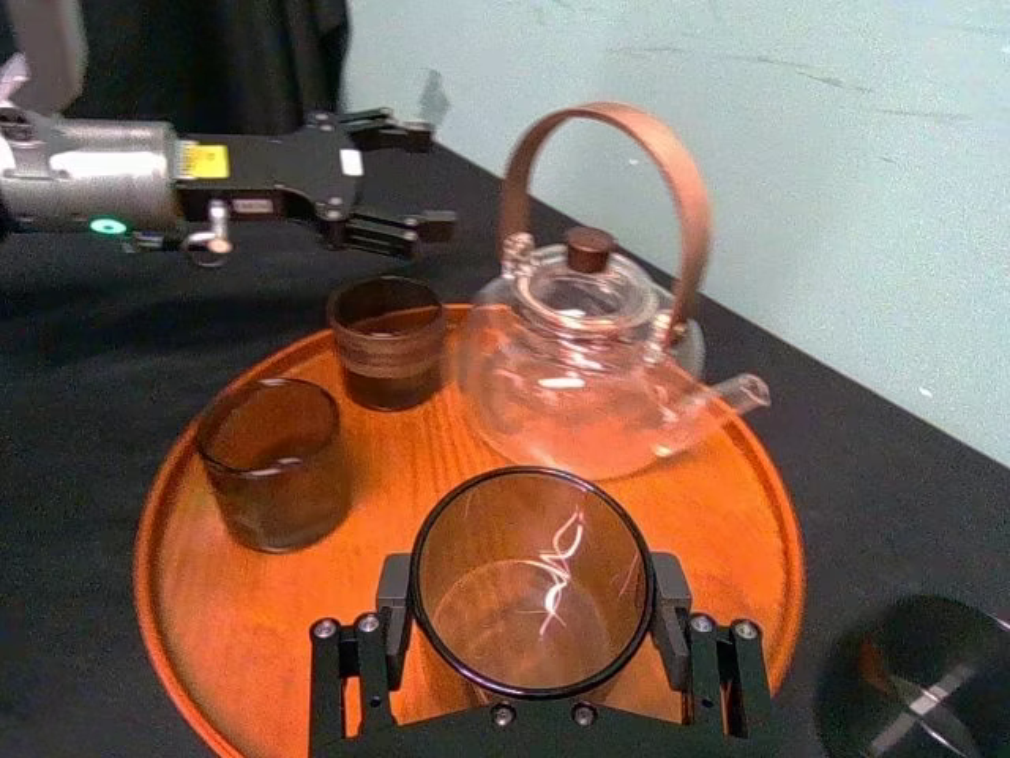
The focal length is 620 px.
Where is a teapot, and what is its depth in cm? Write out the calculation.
Position in the image: (579, 362)
Opposite edges: (531, 126), (639, 470)
Apparent size = sqrt((639 - 531)**2 + (470 - 126)**2) = 361 px
Physical size ~ 18.8 cm
Distance from the camera = focal length * physical size / apparent size = 620 * 18.8 / 361 = 32.3 cm
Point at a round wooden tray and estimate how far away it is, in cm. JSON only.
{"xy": [226, 611], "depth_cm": 27.9}
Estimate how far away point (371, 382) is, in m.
0.374
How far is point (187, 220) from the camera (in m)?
0.340
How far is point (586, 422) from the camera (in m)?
0.322
